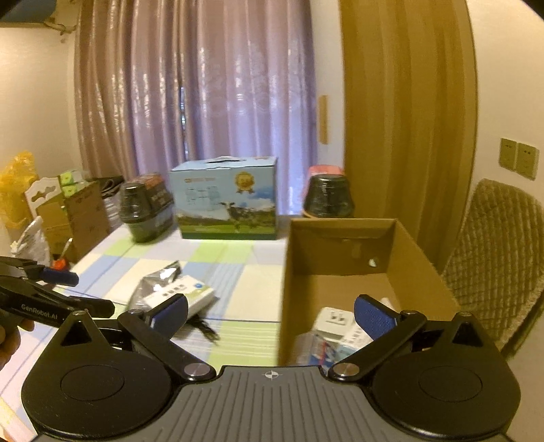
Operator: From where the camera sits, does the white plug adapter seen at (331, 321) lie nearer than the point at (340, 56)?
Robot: Yes
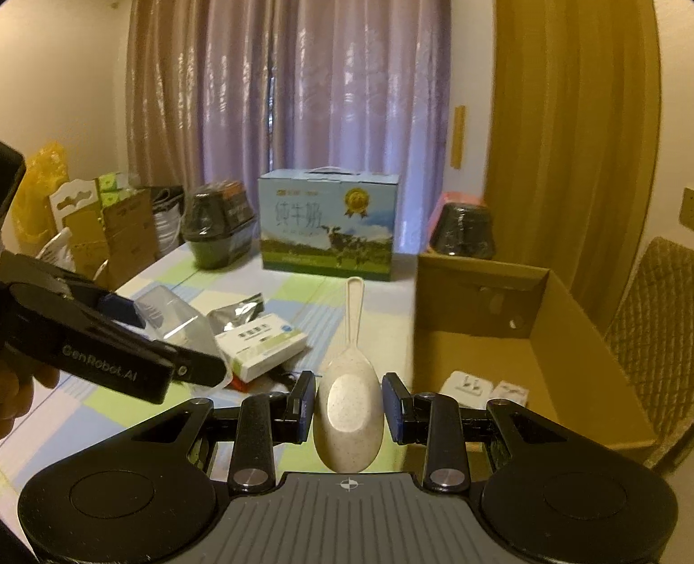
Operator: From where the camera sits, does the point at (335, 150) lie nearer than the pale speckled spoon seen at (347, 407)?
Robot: No
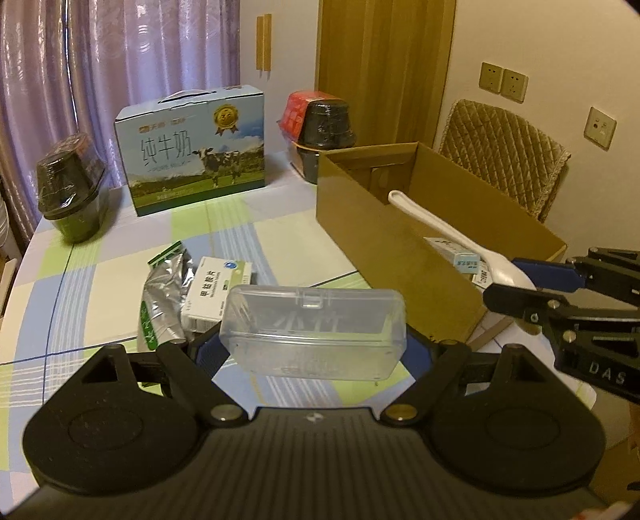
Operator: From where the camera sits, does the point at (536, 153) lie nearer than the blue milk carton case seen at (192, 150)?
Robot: No
